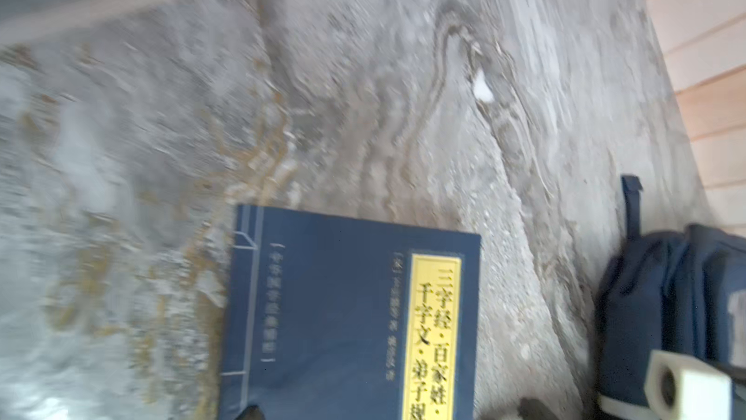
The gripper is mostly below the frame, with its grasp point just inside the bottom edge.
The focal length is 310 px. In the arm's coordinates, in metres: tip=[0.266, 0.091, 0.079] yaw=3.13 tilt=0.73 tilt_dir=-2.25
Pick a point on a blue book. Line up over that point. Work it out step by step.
Blue book: pixel (350, 344)
Where the gripper would land: (325, 364)
Offset right in the picture ≈ 0.013 m
Offset up in the picture ≈ 0.007 m
Picture right, in the arm's axes = (cos(yaw), sin(yaw)) = (cos(3.13), sin(3.13)) = (-1.000, 0.012)
Picture up, in the arm's axes = (-sin(yaw), cos(yaw)) = (-0.012, -1.000)
Move = offset right · picture right + offset up · picture up = 0.013 · (-1.000, 0.012) + 0.007 · (-0.012, -1.000) = (-0.013, -0.007) m
Goal = tip + move = (0.266, 0.091) + (-0.013, -0.007) = (0.253, 0.084) m
Length of the move = √((-0.013)² + (-0.007)²) = 0.015 m
Already lined up (within 0.02 m)? 0.015 < 0.02, so yes
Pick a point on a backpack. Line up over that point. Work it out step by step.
Backpack: pixel (699, 292)
Where the gripper would land: (325, 364)
Offset right in the picture ≈ 0.283 m
Offset up in the picture ≈ 0.024 m
Picture right, in the arm's axes = (cos(yaw), sin(yaw)) = (cos(3.13), sin(3.13)) = (-1.000, 0.012)
Picture up, in the arm's axes = (-sin(yaw), cos(yaw)) = (-0.012, -1.000)
Move = offset right · picture right + offset up · picture up = 0.283 · (-1.000, 0.012) + 0.024 · (-0.012, -1.000) = (-0.283, -0.021) m
Goal = tip + move = (0.266, 0.091) + (-0.283, -0.021) = (-0.017, 0.070) m
Length of the move = √((-0.283)² + (-0.021)²) = 0.284 m
Already lined up (within 0.02 m)? 0.284 ≥ 0.02, so no
